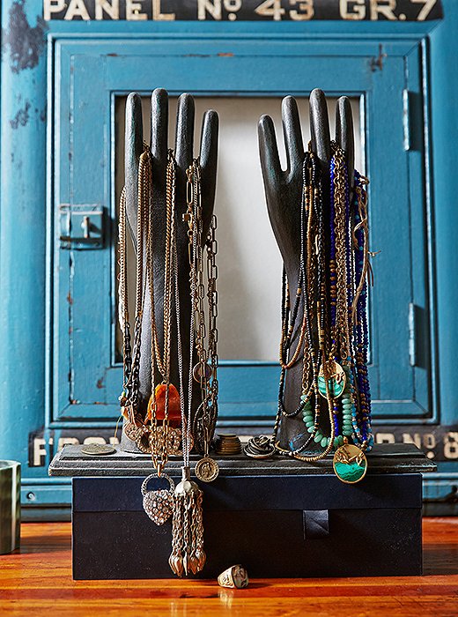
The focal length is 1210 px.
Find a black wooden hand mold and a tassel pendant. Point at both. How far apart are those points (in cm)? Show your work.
Black wooden hand mold: at (158, 213), depth: about 119.8 cm
Tassel pendant: at (187, 528), depth: about 113.7 cm
Difference in the image plane: about 30.1 cm
Depth difference = 119.8 - 113.7 = 6.1 cm
Total distance = sqrt(difference in the image plane^2 + depth difference^2) = sqrt(30.1^2 + 6.1^2) = 30.7 cm
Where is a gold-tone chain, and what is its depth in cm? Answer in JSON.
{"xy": [155, 352], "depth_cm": 118.3}
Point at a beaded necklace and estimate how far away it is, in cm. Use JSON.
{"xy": [329, 324], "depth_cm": 119.3}
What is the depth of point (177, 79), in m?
1.488
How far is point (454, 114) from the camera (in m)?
1.497
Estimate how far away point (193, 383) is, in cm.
119.2
